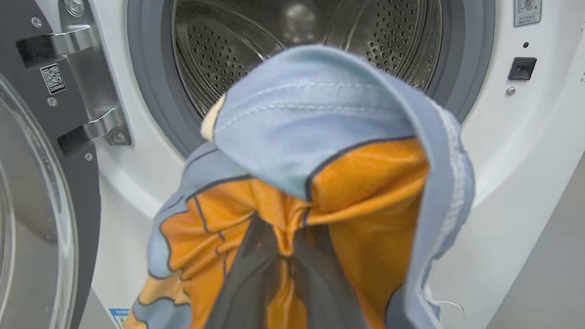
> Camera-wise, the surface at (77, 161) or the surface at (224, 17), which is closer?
Should be the surface at (77, 161).
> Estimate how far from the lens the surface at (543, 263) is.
About 65.9 centimetres from the camera.
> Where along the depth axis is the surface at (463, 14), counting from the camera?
It's 26.4 centimetres away.
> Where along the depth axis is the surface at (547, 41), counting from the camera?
Close to 27.6 centimetres.
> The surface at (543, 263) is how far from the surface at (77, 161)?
~82.3 centimetres
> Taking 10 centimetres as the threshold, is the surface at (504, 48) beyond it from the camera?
Yes
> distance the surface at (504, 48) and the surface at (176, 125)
About 31.0 centimetres, straight-line.
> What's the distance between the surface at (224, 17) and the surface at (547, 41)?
I'd say 45.0 centimetres.
